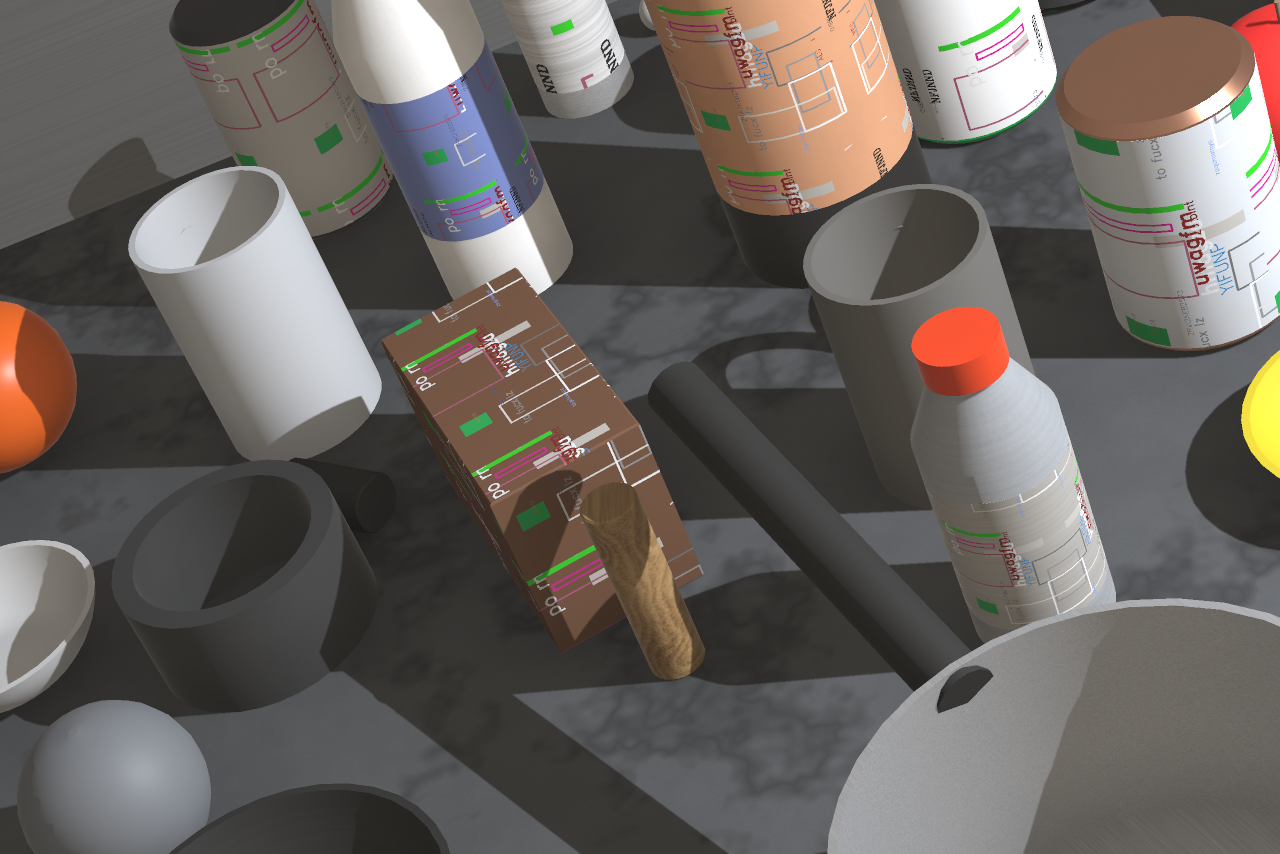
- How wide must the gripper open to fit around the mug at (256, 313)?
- 6.9 centimeters
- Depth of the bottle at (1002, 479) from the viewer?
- 94.5 centimeters
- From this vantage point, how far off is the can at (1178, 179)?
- 103.6 centimeters
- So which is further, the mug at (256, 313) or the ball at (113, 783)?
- the mug
